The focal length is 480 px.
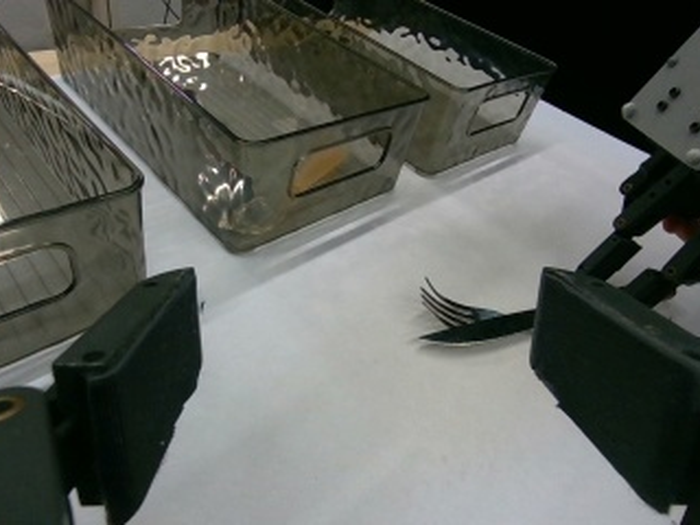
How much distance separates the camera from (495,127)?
412 millimetres

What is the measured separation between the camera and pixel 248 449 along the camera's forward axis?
0.198 metres

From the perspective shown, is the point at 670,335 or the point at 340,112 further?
the point at 340,112

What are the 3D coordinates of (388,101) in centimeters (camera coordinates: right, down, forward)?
(2.7, -11.5, 34.2)

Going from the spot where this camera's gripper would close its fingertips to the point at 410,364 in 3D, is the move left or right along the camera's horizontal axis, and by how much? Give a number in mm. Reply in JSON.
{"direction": "right", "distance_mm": 26}

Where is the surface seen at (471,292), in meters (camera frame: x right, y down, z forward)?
(0.076, 0.019, 0.302)

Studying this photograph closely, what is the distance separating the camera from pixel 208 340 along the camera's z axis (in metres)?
0.233

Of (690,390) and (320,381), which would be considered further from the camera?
(320,381)

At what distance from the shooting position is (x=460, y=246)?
334mm

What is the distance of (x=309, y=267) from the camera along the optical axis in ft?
0.937

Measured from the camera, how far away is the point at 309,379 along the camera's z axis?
0.755 ft

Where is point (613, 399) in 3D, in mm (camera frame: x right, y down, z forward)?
(43, 23, 80)

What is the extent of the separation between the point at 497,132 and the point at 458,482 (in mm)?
311

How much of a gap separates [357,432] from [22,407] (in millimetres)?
173

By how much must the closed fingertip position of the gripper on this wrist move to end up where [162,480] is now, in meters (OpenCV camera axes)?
(-0.078, 0.077, 0.068)

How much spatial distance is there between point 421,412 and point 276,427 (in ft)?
0.231

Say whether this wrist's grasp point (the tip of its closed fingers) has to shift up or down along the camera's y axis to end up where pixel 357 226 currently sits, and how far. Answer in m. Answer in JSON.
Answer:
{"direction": "up", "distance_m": 0.032}

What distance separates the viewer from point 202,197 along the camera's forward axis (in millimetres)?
277

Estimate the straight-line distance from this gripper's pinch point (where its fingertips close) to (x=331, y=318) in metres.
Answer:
0.149

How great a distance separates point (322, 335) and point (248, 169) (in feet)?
0.309

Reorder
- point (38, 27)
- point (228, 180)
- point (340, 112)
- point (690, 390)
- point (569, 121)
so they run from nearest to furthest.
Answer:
point (690, 390) → point (228, 180) → point (340, 112) → point (38, 27) → point (569, 121)

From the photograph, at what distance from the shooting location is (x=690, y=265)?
25.9 centimetres

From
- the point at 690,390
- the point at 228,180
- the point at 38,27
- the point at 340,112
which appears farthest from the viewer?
the point at 38,27

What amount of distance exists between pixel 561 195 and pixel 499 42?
163 millimetres

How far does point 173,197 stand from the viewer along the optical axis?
30.4 cm

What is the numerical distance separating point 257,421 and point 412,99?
231 millimetres

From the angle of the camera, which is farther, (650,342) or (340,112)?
(340,112)
